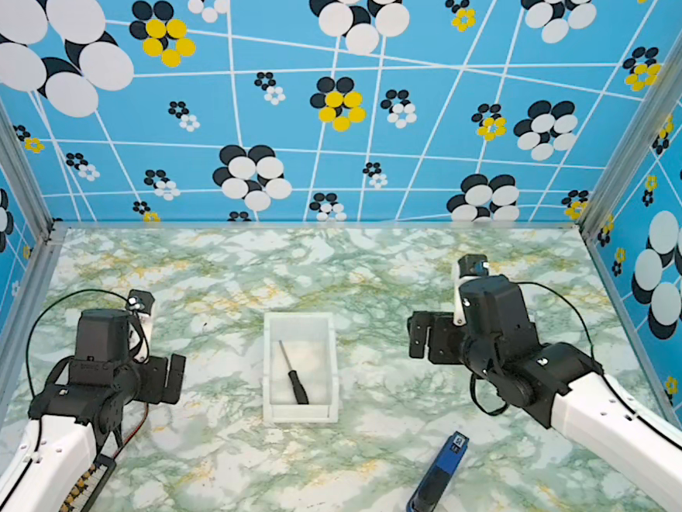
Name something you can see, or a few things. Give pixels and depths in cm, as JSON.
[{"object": "black handled screwdriver", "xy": [301, 395], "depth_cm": 95.7}, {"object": "blue black stapler", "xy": [421, 503], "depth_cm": 81.7}, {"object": "white plastic bin", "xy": [309, 340], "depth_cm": 104.0}]
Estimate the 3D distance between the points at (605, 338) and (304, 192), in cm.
64.3
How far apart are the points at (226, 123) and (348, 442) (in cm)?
62.0
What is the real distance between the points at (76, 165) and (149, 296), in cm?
51.8
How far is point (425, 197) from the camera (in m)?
1.216
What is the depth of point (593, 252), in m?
1.240
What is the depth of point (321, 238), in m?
1.209
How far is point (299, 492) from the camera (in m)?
0.873
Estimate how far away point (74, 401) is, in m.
0.590
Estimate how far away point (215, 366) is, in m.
1.013
